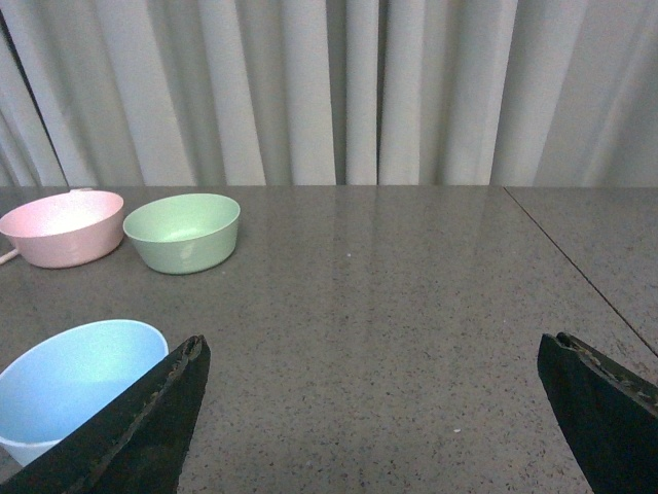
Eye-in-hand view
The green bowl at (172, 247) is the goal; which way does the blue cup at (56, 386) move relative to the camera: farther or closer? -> farther
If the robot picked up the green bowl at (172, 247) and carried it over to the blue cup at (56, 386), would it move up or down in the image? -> down
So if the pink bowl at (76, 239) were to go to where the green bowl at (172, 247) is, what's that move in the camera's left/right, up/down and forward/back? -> right 0.107 m; down 0.009 m; back 0.026 m
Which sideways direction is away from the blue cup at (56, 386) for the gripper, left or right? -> right
